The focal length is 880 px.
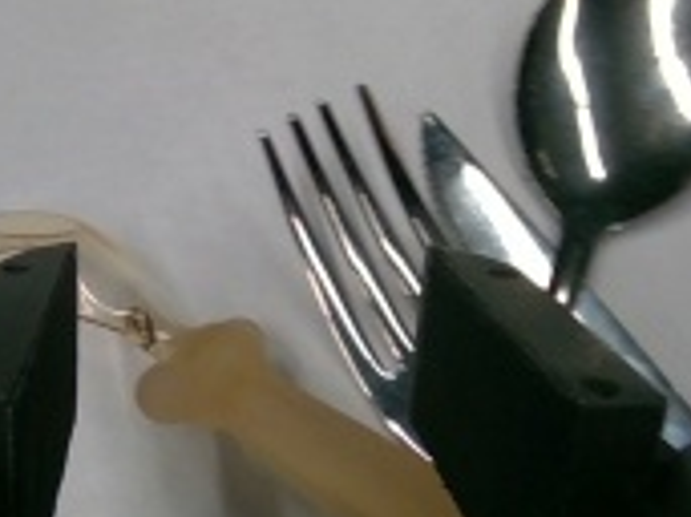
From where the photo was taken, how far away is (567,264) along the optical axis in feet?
0.487

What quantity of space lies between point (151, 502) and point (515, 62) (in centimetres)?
10.2

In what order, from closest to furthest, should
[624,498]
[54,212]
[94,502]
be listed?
[624,498] < [94,502] < [54,212]

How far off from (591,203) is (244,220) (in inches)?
2.19

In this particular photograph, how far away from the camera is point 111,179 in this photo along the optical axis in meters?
0.154

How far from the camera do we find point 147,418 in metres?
0.134

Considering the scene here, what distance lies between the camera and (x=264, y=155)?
0.517ft

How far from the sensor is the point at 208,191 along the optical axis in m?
0.154

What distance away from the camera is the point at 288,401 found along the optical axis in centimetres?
13.4

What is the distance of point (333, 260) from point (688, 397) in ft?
0.183

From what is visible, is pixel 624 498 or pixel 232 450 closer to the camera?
pixel 624 498

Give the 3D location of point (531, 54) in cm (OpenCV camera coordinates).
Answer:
(3.1, -3.5, 16.0)

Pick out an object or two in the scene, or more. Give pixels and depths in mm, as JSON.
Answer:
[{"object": "metal spoon", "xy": [632, 46], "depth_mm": 158}, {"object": "amber-handled plastic spoon", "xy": [317, 446], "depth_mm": 130}, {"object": "fork", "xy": [345, 248], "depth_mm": 150}, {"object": "knife", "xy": [495, 236], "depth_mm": 152}]

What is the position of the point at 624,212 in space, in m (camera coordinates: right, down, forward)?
(0.043, -0.008, 0.151)

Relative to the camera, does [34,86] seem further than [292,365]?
Yes

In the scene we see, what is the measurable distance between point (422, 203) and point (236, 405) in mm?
48

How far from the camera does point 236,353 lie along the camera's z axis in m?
0.137

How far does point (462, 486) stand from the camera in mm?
91
